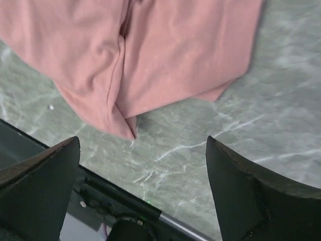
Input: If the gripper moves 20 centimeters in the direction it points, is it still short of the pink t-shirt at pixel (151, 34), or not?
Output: No.
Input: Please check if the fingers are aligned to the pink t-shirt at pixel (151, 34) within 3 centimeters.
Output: Yes.
